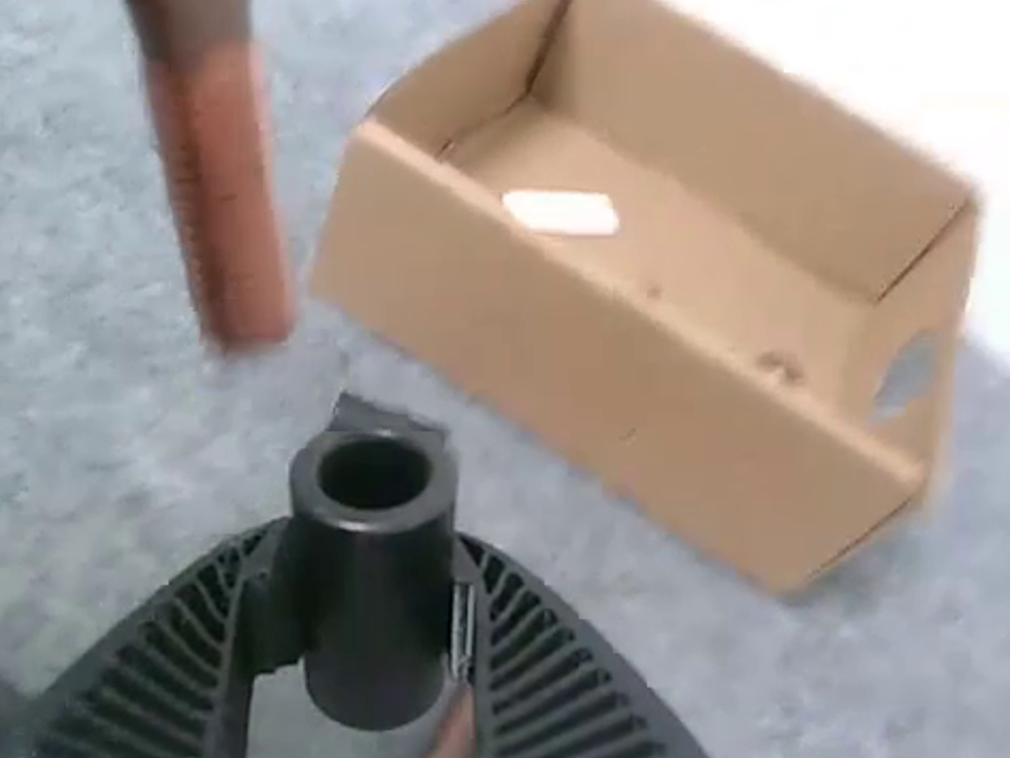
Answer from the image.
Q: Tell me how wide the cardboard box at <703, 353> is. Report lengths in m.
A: Around 0.197m across.
